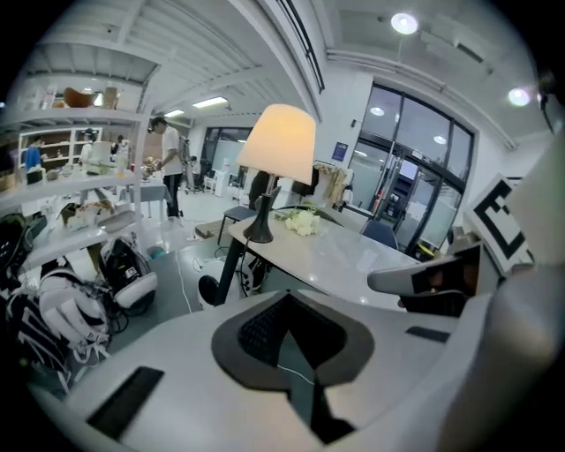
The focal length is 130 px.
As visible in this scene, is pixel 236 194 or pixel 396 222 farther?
pixel 236 194

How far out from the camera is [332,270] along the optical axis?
0.351 metres

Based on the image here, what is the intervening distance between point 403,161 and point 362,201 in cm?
145.1

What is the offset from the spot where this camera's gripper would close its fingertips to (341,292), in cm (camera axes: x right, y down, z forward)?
(12.1, 9.5, 16.1)

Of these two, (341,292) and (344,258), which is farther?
(344,258)

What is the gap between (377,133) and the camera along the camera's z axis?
2636 millimetres

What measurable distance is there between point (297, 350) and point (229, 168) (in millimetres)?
4888

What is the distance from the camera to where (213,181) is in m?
4.381

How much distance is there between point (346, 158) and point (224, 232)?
3.122 meters

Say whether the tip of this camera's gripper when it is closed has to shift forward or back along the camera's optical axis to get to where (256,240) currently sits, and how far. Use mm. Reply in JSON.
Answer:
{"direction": "forward", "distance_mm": 271}

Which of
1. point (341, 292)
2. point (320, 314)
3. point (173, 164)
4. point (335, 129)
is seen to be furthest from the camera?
point (335, 129)

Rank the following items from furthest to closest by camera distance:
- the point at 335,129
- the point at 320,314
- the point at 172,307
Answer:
the point at 335,129 > the point at 172,307 > the point at 320,314

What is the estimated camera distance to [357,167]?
306.0 centimetres

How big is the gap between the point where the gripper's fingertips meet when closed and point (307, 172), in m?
0.286

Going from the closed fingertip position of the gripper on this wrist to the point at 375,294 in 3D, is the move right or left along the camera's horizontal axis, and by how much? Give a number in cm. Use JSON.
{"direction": "right", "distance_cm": 23.1}

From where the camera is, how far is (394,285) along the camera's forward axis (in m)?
0.113

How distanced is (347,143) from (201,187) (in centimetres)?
494.1

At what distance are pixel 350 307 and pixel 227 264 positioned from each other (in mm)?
451

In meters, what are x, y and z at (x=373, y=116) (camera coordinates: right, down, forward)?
(2.370, -2.898, 2.547)

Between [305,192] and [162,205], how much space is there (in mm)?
2783

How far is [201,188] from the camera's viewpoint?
14.635 ft

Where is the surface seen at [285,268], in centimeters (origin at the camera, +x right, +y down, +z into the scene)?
(0.4, 10.1, 31.2)

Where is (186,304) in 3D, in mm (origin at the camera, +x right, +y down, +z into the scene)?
(-677, 541, 738)

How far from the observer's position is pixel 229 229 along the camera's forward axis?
0.405 meters

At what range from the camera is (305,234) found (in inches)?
20.69

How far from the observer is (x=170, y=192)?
1.721 meters
